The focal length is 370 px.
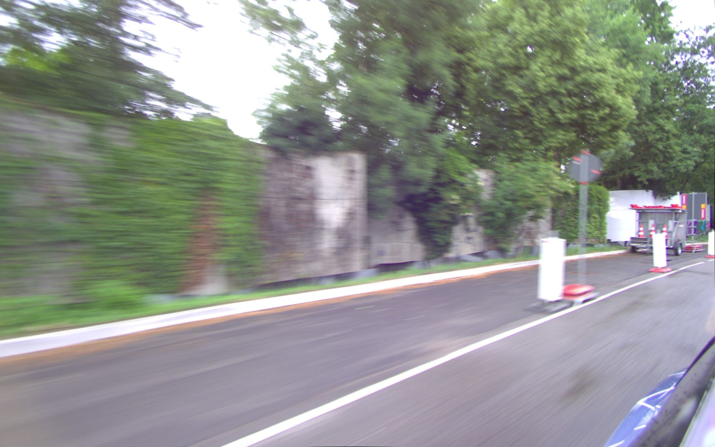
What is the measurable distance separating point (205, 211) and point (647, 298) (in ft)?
31.7

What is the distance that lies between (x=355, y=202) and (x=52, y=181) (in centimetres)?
759

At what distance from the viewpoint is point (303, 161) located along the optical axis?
1176 centimetres

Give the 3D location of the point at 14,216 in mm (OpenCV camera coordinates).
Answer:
(-6247, -54, 6834)

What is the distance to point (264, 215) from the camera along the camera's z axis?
35.4ft

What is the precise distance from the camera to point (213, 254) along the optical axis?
848 centimetres

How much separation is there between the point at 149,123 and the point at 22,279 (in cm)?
385

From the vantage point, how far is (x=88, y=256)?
25.8ft

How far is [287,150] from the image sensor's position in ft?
36.8

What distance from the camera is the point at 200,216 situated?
8577 millimetres

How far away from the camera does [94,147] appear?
796 centimetres

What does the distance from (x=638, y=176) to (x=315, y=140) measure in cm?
3102

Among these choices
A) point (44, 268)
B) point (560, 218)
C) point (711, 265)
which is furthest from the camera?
point (560, 218)

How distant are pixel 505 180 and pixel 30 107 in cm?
1418

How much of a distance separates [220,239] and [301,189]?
12.9 feet

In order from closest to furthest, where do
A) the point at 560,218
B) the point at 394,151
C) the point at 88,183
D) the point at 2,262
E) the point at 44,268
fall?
1. the point at 2,262
2. the point at 44,268
3. the point at 88,183
4. the point at 394,151
5. the point at 560,218

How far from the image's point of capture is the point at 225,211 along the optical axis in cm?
835

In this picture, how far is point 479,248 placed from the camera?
15508mm

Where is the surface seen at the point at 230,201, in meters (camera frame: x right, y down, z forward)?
(-2.78, -0.38, 8.39)

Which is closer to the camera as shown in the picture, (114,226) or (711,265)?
(114,226)

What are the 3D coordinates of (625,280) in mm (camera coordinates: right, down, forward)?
(7382, 1599, 10023)

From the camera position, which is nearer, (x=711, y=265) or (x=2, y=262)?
(x=2, y=262)

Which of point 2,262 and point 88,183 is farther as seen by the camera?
point 88,183
